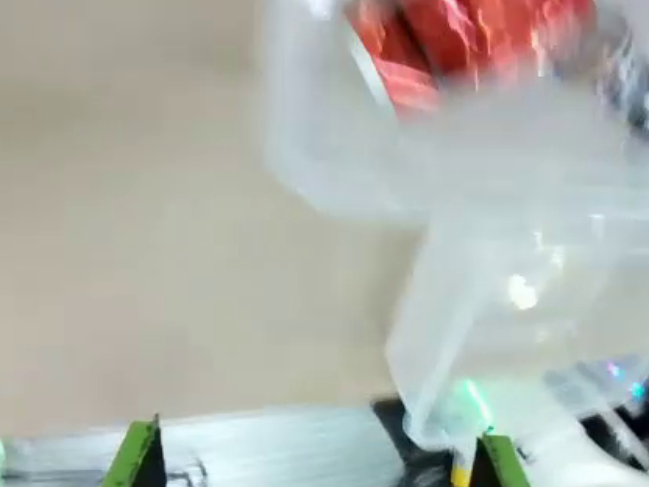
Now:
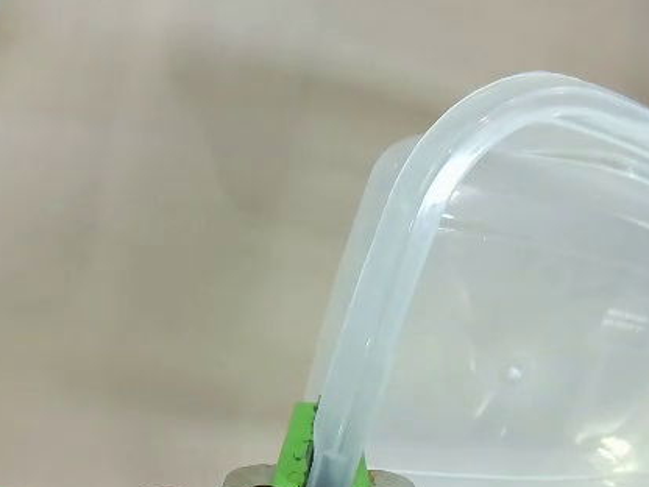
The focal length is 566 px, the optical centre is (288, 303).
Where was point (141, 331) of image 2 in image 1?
[87, 298]
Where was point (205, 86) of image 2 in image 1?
[96, 93]
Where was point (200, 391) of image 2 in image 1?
[146, 332]
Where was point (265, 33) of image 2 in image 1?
[142, 34]
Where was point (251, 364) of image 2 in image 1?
[184, 303]
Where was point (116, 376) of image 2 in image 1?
[75, 336]
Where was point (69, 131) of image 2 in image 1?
out of view
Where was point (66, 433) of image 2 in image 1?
[45, 386]
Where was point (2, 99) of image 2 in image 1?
out of view
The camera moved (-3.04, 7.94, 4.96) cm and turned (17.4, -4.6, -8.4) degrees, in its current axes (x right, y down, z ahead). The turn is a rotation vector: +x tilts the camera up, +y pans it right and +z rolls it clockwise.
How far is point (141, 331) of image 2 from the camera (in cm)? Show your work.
Match in image 1: (87, 298)
Lens distortion: too large to triangulate
Depth by eye ≈ 34.0 cm
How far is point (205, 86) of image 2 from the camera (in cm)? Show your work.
Match in image 1: (96, 93)
Lens distortion: too large to triangulate
Depth by eye ≈ 29.4 cm
